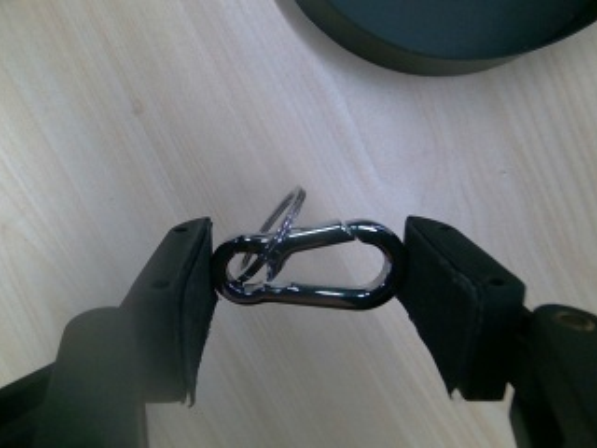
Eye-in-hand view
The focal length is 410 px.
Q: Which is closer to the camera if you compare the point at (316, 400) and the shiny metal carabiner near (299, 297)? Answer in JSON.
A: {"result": "shiny metal carabiner near (299, 297)"}
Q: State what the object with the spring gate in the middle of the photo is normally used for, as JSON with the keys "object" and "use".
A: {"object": "carabiner", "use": "clipping things such as keys, straps or ropes together"}
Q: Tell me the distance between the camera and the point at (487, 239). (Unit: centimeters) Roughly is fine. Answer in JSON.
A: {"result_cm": 19}
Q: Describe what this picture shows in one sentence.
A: A gripper with two dark fingers holds a shiny metal carabiner with a ring attached above a pale wood-grain surface, with part of a dark round-edged container at the top.
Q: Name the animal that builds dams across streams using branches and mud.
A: The beaver
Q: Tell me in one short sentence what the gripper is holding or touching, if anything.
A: It is holding a shiny metal carabiner between its two fingers.
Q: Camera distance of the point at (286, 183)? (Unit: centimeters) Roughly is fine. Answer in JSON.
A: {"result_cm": 18}
